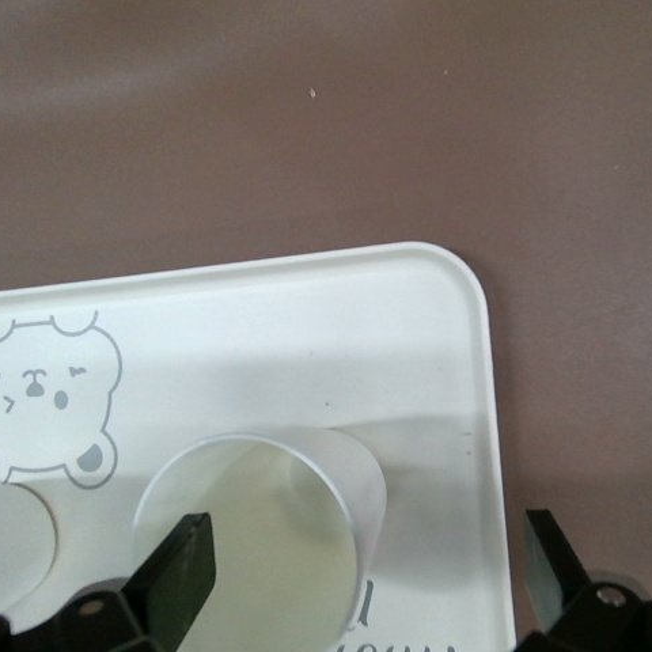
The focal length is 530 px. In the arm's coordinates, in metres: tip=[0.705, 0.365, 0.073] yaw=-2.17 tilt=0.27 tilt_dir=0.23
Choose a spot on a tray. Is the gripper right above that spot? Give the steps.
Tray: at (364, 342)
Going straight down, the gripper lands at: (409, 472)
Gap right in the image ≈ -0.020 m
Gap up in the image ≈ 0.059 m
Image right, in the arm's axes = (cos(yaw), sin(yaw)) = (cos(-2.17), sin(-2.17)) = (-0.564, -0.826)
Image up, in the arm's axes = (-sin(yaw), cos(yaw)) = (0.826, -0.564)
Move = gap right × image right + gap up × image up = -0.020 × (-0.564, -0.826) + 0.059 × (0.826, -0.564) = (0.060, -0.017) m
Target = tip + move = (0.705, 0.365) + (0.060, -0.017) = (0.765, 0.348) m
Length of the move = √(0.060² + (-0.017)²) = 0.062 m
Lined up (within 0.02 m)? 0.062 ≥ 0.02, so no
